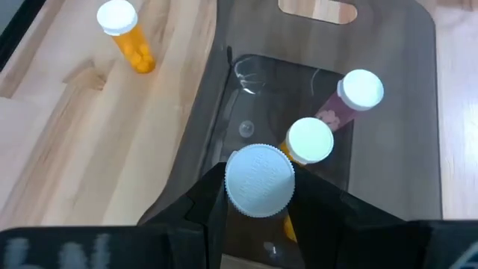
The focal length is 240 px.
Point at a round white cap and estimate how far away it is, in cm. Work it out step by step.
Position in the image: (309, 139)
Opposite edges: (287, 147), (331, 132)
Size in the image = √((331 − 287)² + (147 − 132)²) = 46 px
Actual size ≈ 2.7 cm
Depth = focal length × actual size ÷ size in the image = 240 × 2.7 ÷ 46 = 14.1 cm
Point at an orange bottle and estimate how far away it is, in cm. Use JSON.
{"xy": [116, 16], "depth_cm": 17.3}
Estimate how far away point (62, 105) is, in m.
0.21
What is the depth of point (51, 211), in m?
0.18
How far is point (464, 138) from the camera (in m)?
0.21
